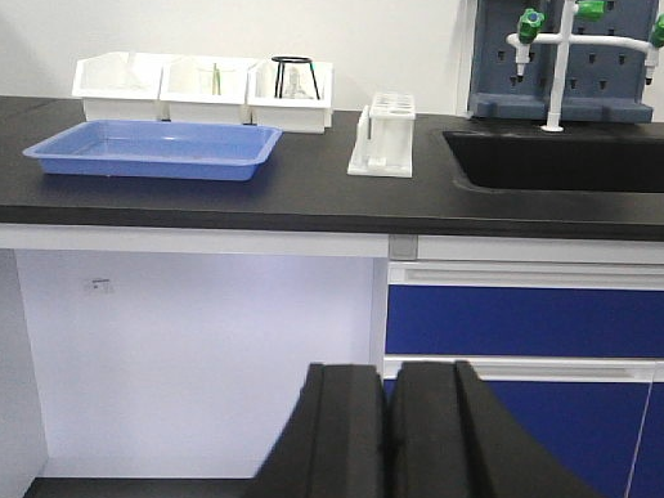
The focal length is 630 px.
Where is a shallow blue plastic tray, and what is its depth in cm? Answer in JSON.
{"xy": [143, 139], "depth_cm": 110.4}
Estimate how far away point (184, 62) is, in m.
1.31
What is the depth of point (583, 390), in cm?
92.9
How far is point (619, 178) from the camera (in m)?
1.36
